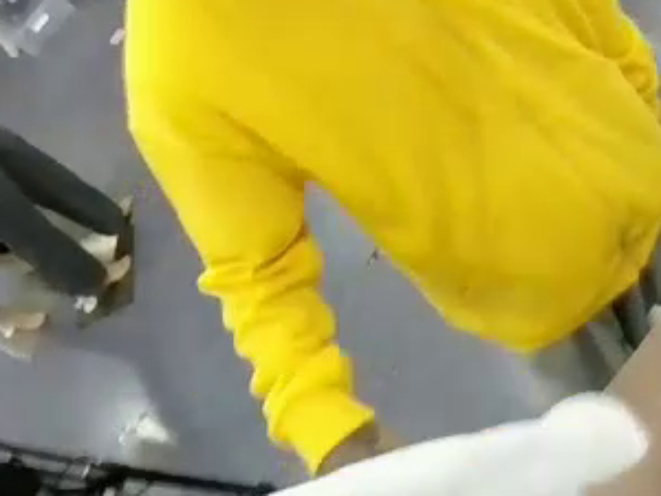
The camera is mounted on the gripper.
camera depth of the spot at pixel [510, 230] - 83.6 cm
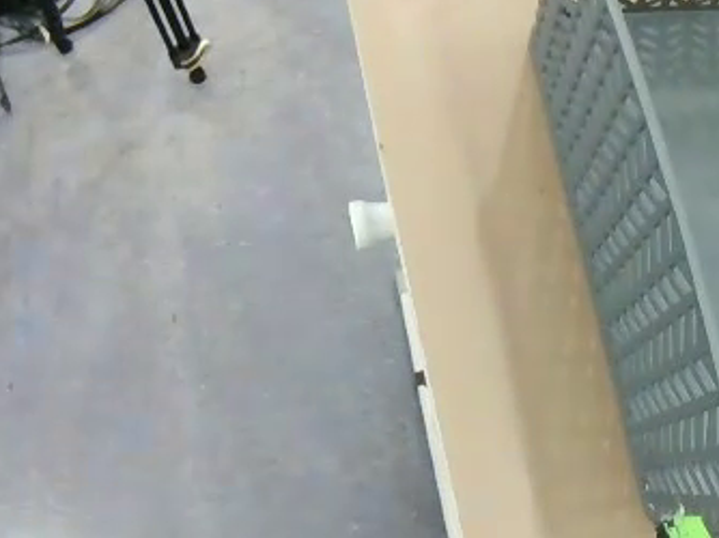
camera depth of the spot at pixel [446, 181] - 38.7 cm
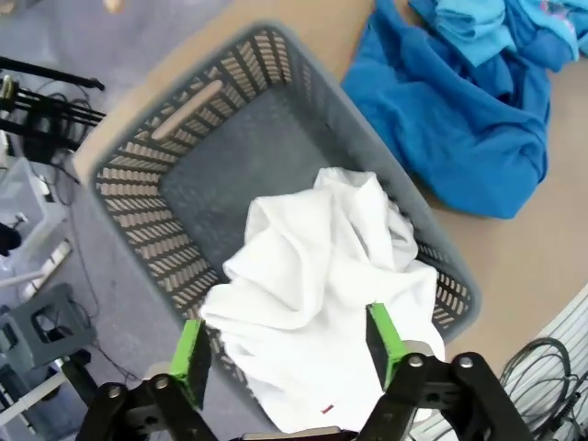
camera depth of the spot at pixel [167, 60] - 36.8 cm
